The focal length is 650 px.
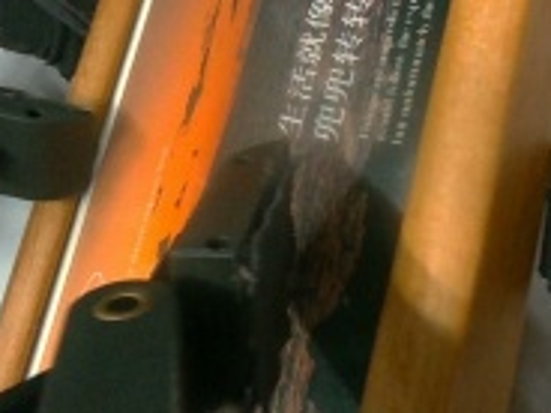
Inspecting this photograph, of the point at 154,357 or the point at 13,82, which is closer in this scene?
the point at 154,357

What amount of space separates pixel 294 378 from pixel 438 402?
2.1 centimetres

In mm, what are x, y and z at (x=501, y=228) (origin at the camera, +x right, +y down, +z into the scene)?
(29, 3, 81)

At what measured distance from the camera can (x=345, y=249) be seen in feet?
0.294

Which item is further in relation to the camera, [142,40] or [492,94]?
[142,40]

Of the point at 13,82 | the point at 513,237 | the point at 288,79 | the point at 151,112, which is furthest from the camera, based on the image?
the point at 13,82

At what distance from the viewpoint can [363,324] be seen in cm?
8.4

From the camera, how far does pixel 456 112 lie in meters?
0.080

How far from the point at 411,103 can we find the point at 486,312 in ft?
0.098

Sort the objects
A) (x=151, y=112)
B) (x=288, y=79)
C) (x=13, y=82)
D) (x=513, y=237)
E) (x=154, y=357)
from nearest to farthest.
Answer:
(x=154, y=357)
(x=513, y=237)
(x=288, y=79)
(x=151, y=112)
(x=13, y=82)

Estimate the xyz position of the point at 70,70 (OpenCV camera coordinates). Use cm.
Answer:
(-5.8, -4.0, 19.4)

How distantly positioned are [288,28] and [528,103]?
0.047 metres

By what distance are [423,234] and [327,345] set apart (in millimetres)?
20

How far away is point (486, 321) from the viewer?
8.0 centimetres

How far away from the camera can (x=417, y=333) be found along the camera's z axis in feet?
0.255

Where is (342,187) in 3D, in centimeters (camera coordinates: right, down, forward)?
(1.0, -0.3, 9.3)

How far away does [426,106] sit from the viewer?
8.6cm

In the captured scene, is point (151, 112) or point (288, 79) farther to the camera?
point (151, 112)

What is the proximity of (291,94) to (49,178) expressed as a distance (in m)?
0.065

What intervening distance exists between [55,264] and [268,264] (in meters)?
0.083

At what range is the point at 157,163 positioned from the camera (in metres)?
0.137

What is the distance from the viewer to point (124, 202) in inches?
5.53

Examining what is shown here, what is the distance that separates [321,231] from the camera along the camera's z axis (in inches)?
3.68
